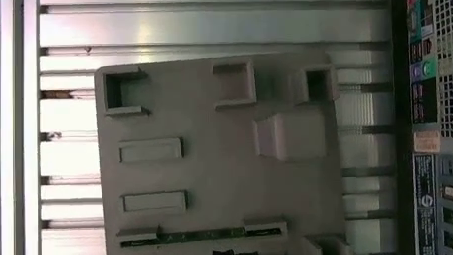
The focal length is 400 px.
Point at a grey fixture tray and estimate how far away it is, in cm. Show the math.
Position in the image: (203, 163)
Edges: (101, 183), (340, 163)
Apparent span = sqrt((340 - 101)**2 + (183 - 163)**2) = 240 px
Actual span ~ 21.7 cm
Depth = focal length * actual span / apparent span = 400 * 21.7 / 240 = 36.2 cm
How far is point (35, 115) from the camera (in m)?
0.36
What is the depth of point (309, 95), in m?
0.35
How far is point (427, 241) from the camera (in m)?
0.34
